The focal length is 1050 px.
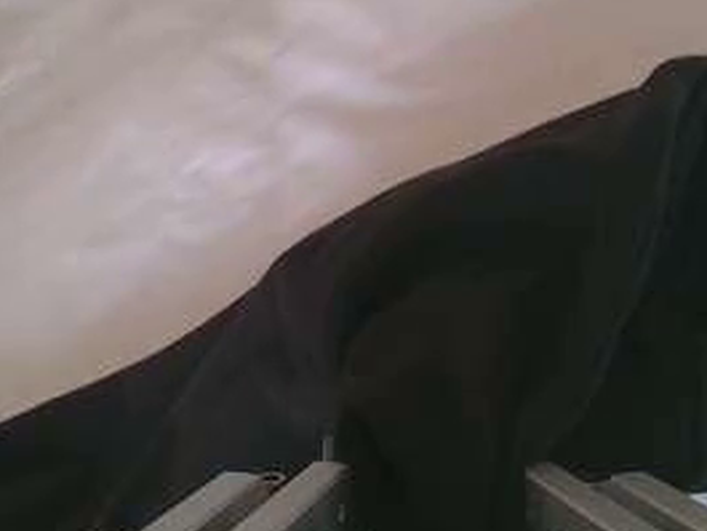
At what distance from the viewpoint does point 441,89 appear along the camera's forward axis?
442 millimetres

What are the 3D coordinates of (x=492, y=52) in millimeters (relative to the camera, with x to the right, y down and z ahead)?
(59, -91, 439)

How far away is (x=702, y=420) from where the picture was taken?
0.660ft

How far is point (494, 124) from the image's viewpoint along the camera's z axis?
1.306ft

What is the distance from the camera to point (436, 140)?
1.365 ft

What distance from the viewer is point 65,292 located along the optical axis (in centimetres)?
50.7

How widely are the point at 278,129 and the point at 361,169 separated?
0.082m

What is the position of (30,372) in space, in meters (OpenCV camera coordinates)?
(-0.144, 0.048, 0.473)

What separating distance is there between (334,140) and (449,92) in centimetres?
5.8

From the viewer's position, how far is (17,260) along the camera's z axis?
0.559 m

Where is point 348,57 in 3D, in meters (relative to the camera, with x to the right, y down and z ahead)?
(-0.002, -0.103, 0.513)

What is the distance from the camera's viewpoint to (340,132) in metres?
0.467

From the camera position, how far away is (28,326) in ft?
1.655

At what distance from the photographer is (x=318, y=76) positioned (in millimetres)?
517
